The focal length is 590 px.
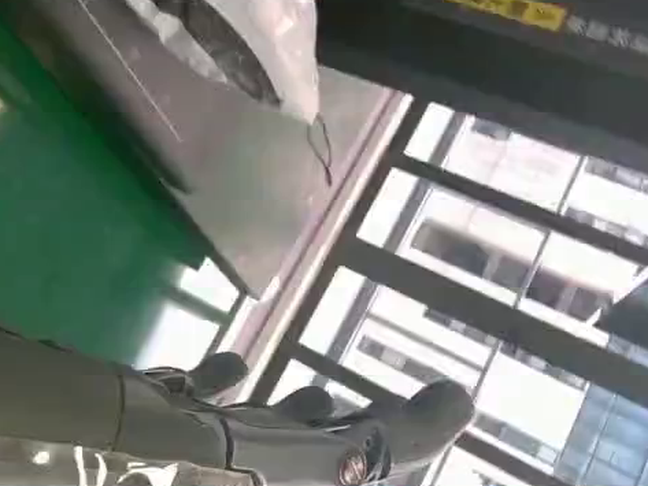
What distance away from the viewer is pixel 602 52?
423 mm

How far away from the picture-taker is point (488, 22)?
448 mm

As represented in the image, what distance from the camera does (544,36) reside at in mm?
435

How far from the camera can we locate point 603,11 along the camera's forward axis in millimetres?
434

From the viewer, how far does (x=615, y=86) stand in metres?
0.414

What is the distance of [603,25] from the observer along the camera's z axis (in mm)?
431

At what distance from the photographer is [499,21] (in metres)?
0.446

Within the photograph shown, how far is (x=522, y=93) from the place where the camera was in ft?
1.393

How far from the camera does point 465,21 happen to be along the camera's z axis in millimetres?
451
